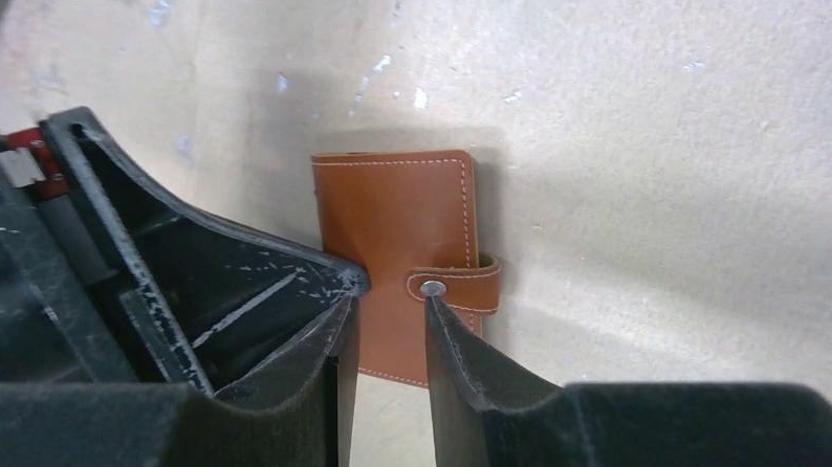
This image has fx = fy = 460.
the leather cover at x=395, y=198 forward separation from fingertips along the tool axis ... 4.8 centimetres.
